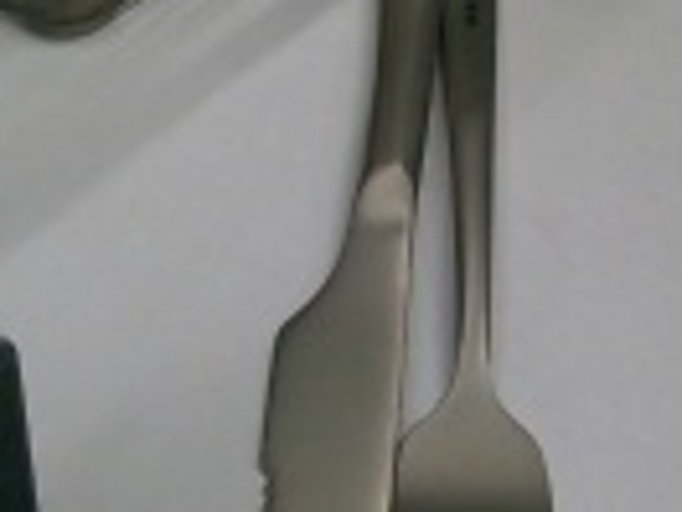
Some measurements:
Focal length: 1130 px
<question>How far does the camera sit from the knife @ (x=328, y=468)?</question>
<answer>17 cm</answer>
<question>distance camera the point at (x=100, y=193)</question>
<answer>21 cm</answer>
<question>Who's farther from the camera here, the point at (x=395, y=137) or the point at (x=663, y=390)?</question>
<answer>The point at (x=395, y=137)</answer>
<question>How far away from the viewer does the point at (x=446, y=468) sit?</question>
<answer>17 cm</answer>
